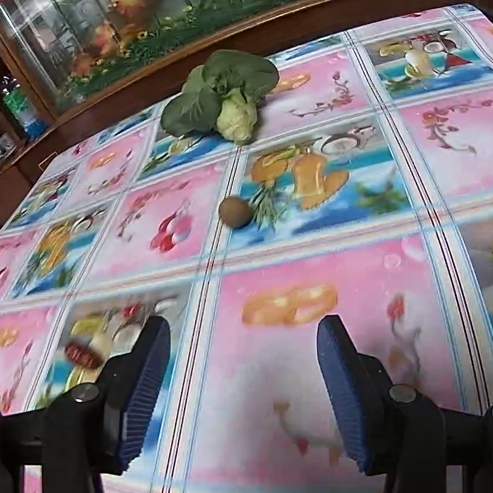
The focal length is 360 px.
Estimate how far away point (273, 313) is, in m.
0.186
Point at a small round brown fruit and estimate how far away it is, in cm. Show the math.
Position in the image: (237, 212)
Endpoints: (219, 204), (251, 220)
Apparent span = √((251 - 219)² + (220 - 204)²) = 36 px
Actual span ≈ 2.4 cm
Depth = focal length · actual span / apparent span = 360 · 2.4 / 36 = 24.0 cm
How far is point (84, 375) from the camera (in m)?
0.210
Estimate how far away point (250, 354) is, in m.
0.173
